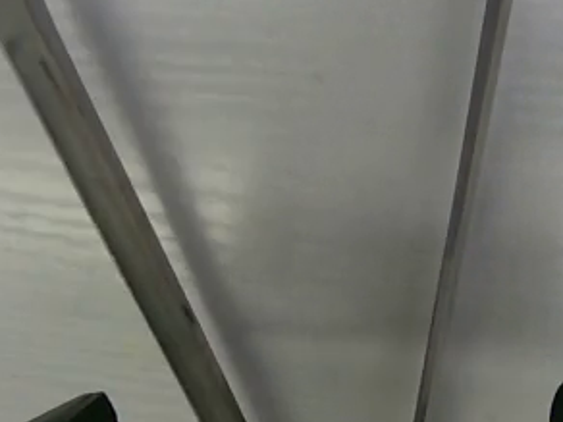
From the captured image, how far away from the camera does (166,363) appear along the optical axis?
0.668ft

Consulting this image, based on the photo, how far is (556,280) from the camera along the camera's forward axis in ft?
0.584

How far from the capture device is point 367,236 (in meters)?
0.184

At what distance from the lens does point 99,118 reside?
18.9 centimetres

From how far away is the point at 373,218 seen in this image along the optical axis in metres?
0.183

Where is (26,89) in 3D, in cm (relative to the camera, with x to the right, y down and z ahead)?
(-6.0, -2.8, 19.0)

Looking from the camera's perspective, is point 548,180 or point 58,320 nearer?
point 548,180

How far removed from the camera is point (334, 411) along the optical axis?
19.8 centimetres

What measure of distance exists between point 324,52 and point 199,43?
29 millimetres

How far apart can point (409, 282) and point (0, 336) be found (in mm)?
111

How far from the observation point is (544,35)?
0.165m

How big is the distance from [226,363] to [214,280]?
0.023 metres

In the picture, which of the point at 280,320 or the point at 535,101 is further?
the point at 280,320

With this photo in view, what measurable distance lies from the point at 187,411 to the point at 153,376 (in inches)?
0.53

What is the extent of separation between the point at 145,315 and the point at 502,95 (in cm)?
10.4

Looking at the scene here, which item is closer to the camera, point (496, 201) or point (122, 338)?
point (496, 201)

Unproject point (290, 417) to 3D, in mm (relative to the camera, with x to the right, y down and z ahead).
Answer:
(2, 55, 201)

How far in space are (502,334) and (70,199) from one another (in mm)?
112

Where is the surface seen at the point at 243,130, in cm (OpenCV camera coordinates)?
(-0.8, -1.8, 18.4)

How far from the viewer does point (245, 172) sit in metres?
0.186

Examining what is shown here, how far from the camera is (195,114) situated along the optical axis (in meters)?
0.185
